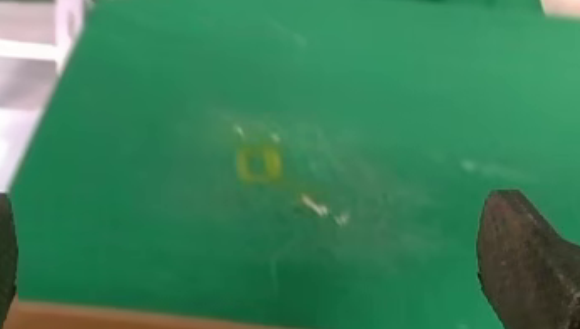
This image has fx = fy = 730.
Is it more than 300mm from the camera to the spot at pixel <198, 203>?
Yes.

Let me know the depth of the spot at pixel <493, 160>. Answer in mm. A rough figure will do.
569mm.

From this vantage point, how far off is the spot at pixel <465, 123>? Answer in mm. A rough figure will do.
601mm.

Which is at a greater distance from the camera, the spot at pixel <436, 39> or the spot at pixel <337, 314>?
The spot at pixel <436, 39>.

I'd like the distance from the camera to the spot at pixel <255, 126>. Answer in mm. A rough figure will do.
557mm.

